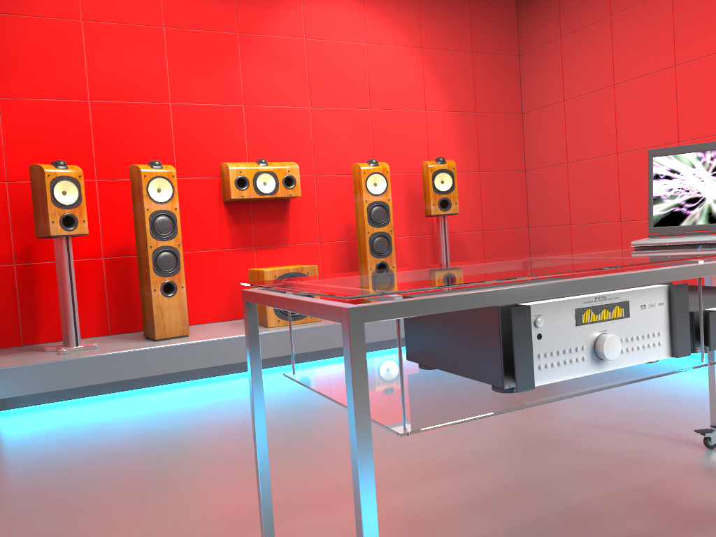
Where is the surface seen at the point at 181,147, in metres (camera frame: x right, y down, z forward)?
(-1.19, -0.82, 4.18)

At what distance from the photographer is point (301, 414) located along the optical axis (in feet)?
9.09

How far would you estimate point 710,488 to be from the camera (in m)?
1.74

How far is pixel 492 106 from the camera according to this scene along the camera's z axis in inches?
208

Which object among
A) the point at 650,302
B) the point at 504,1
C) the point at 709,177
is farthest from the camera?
the point at 504,1

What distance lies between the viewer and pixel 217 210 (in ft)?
14.1

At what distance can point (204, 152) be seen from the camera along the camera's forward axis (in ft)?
13.9

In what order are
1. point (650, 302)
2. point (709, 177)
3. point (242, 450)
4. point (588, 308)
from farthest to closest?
point (242, 450)
point (709, 177)
point (650, 302)
point (588, 308)

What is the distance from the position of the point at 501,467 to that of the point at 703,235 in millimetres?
925

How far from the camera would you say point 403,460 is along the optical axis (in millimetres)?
2120

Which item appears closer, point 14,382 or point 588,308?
point 588,308

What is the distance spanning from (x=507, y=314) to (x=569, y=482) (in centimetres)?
104

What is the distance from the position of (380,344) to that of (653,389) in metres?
1.83

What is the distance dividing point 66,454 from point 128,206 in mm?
1998

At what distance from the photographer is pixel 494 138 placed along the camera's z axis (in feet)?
17.4

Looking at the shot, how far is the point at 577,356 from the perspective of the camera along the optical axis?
110 cm

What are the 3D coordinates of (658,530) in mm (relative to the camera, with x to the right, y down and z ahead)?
(740, 645, 1528)

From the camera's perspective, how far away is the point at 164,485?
2.04m

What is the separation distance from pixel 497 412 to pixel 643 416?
1.72 m

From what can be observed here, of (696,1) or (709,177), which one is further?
(696,1)

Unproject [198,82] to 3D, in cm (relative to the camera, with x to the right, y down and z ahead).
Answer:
(-108, -126, 422)

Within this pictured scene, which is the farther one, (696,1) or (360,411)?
(696,1)

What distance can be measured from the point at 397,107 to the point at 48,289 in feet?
9.29
